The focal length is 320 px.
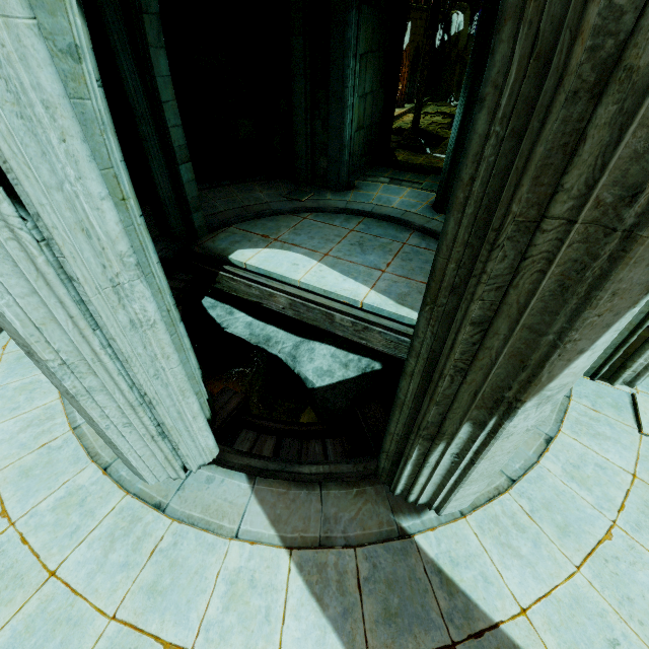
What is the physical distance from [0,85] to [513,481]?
584 cm

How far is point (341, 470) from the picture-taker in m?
4.27

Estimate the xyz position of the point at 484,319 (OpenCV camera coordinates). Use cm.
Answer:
(104, -3, 211)

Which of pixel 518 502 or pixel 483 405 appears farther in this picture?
pixel 518 502

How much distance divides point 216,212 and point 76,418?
7.30 metres

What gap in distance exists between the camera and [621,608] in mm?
3340

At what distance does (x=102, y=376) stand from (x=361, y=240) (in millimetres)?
7550

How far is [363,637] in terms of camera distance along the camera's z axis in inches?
124

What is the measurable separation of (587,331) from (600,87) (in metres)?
1.21

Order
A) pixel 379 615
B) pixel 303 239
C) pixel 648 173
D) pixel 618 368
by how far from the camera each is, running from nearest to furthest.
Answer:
pixel 648 173, pixel 379 615, pixel 618 368, pixel 303 239

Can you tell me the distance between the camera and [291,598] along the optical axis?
11.0 feet

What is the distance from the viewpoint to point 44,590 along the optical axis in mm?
3375

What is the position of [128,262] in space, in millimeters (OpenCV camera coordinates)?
(-1423, -452, 2354)

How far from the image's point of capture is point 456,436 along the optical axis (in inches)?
113

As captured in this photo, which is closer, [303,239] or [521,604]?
[521,604]

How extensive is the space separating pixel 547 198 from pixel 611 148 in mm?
283

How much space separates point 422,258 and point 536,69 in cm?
740

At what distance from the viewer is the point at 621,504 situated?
13.4 ft

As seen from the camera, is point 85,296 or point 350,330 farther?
point 350,330

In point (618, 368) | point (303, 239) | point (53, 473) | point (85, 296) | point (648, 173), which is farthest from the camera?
point (303, 239)

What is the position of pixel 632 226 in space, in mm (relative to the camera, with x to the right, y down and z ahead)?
(1406, -447, 1482)

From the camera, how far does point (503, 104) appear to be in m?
1.46

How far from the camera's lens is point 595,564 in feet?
11.9
